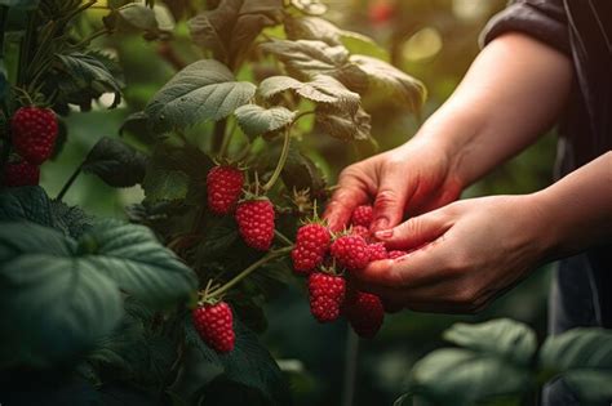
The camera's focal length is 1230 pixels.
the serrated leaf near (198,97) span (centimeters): 6
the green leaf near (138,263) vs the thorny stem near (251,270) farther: thorny stem
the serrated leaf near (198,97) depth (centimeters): 73
